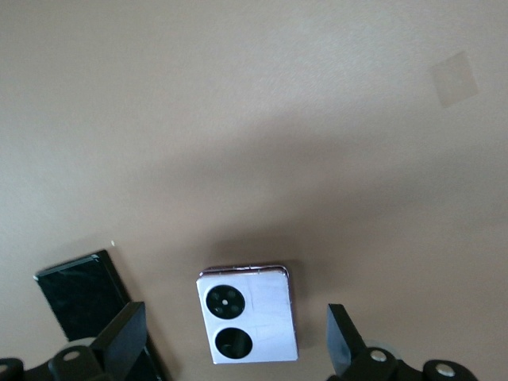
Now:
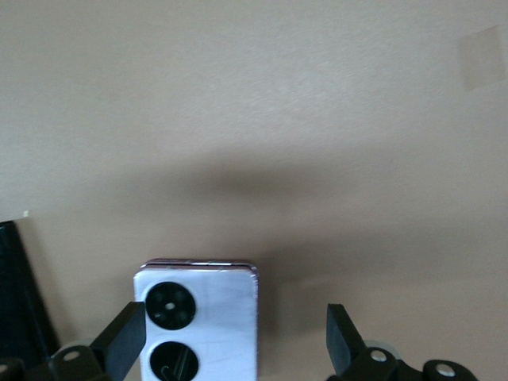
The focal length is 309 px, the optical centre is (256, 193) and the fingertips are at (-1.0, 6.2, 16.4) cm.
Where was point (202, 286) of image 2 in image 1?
[247, 286]
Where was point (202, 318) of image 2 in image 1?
[250, 309]
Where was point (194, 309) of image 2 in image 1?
[243, 303]
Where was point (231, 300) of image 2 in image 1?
[270, 294]
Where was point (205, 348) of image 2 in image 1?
[255, 330]
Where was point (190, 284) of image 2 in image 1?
[237, 285]
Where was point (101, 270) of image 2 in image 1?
[172, 279]
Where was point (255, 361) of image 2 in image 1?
[294, 338]
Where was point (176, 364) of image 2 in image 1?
[234, 343]
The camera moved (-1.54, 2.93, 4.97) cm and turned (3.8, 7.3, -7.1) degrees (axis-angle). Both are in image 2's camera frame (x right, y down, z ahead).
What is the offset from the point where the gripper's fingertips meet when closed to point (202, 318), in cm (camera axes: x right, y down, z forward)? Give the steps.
Match in image 1: (250, 309)
Lens distortion: small, but the parallax is too slight for a reliable depth
Depth ≈ 18.7 cm
Right of the camera = (x - centre x) * depth / focal length = (202 - 256) * 18.7 / 309 = -3.3 cm
Down from the camera = (y - centre y) * depth / focal length = (318 - 193) * 18.7 / 309 = 7.6 cm
Offset = (right, down, depth) - fingertips = (-3.3, 7.6, 18.7) - (-1.0, 6.2, 16.4) = (-2.3, 1.4, 2.3) cm
Is that point where the fingertips would close? no
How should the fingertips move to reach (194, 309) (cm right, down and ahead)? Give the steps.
Match in image 1: (243, 303)
Lens distortion: small, but the parallax is too slight for a reliable depth
Depth ≈ 18.5 cm
Right of the camera = (x - centre x) * depth / focal length = (194 - 256) * 18.5 / 309 = -3.7 cm
Down from the camera = (y - centre y) * depth / focal length = (309 - 193) * 18.5 / 309 = 6.9 cm
Offset = (right, down, depth) - fingertips = (-3.7, 6.9, 18.5) - (-1.0, 6.2, 16.4) = (-2.7, 0.7, 2.1) cm
Is that point where the fingertips would close? no
